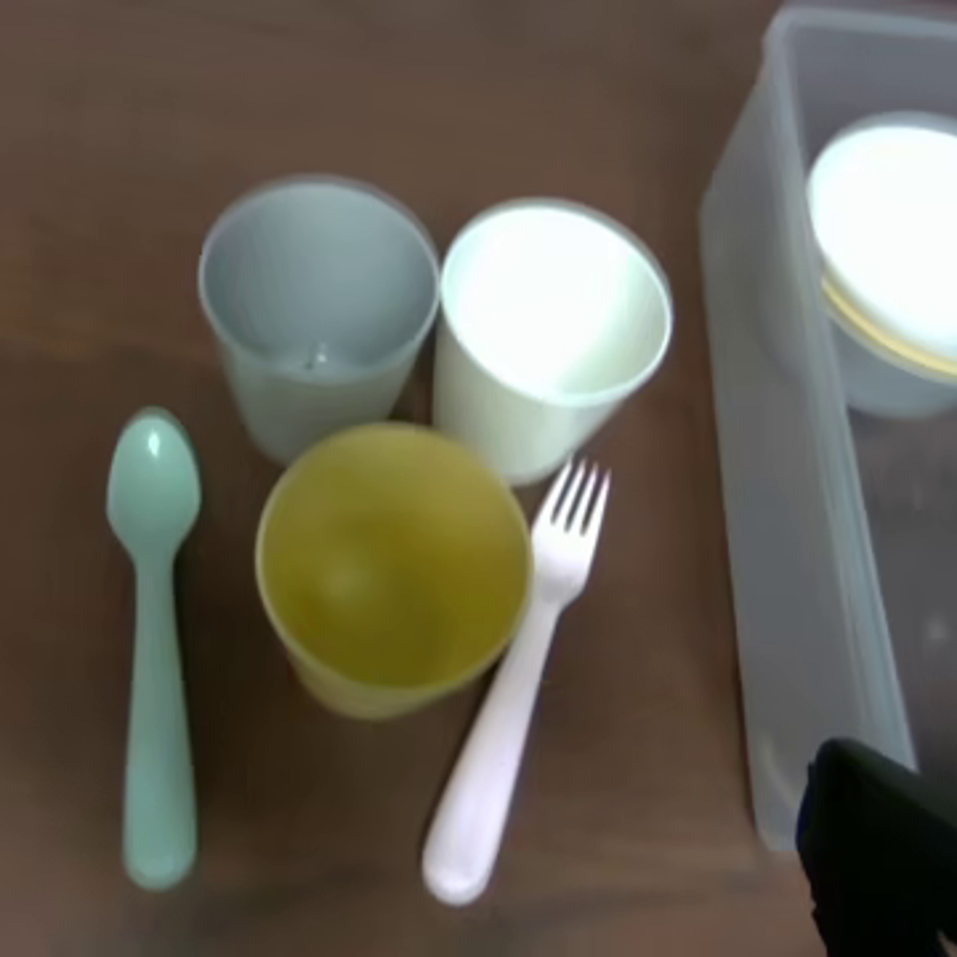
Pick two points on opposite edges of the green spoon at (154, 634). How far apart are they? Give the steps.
Actual size ~ 16.1 cm
Endpoints: (154, 410), (154, 889)
Apparent size = 889 - 410 = 479 px
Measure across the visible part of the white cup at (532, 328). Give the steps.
Actual size ~ 7.5 cm
Endpoints: (452, 248), (614, 410)
Apparent size = sqrt((614 - 452)**2 + (410 - 248)**2) = 229 px
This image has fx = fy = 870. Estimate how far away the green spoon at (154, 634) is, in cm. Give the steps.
Distance = focal length * actual size / apparent size = 870 * 16.1 / 479 = 29.2 cm
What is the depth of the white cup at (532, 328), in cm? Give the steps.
Distance = focal length * actual size / apparent size = 870 * 7.5 / 229 = 28.5 cm
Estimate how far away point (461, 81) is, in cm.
43.5
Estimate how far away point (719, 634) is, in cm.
32.3
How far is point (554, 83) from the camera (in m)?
0.44
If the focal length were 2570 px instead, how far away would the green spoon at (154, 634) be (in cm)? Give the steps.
Distance = focal length * actual size / apparent size = 2570 * 16.1 / 479 = 86.4 cm
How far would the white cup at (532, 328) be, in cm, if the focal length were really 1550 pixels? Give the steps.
Distance = focal length * actual size / apparent size = 1550 * 7.5 / 229 = 50.8 cm
